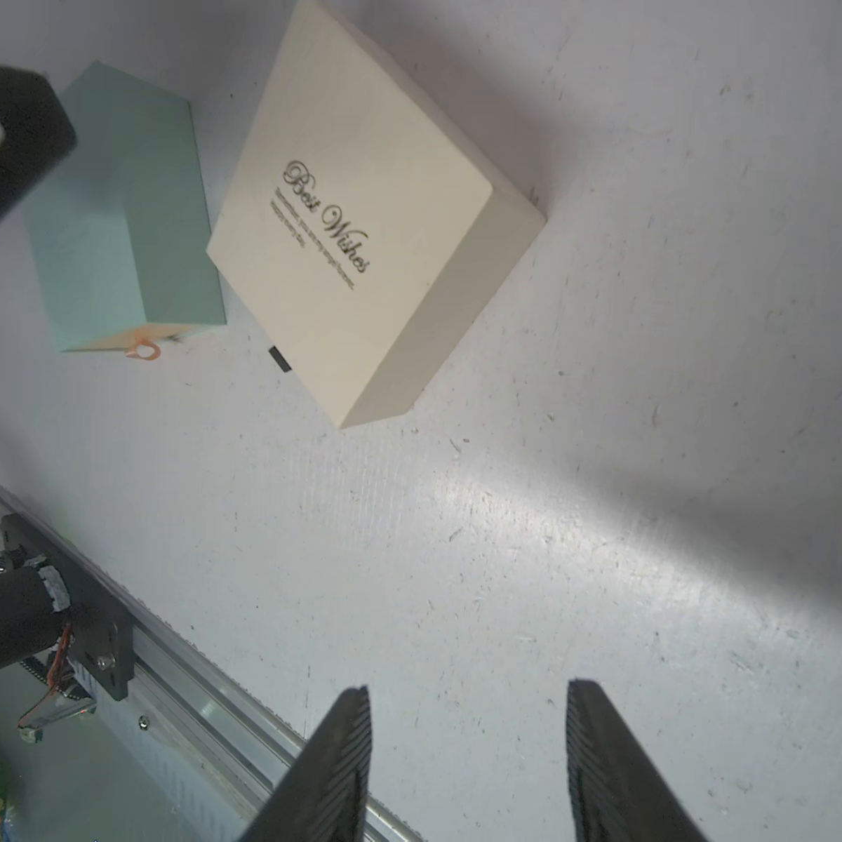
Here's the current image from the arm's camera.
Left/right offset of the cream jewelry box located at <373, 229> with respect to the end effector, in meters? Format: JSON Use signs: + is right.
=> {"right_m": -0.016}
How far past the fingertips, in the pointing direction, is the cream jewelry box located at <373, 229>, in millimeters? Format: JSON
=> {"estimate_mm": 72}
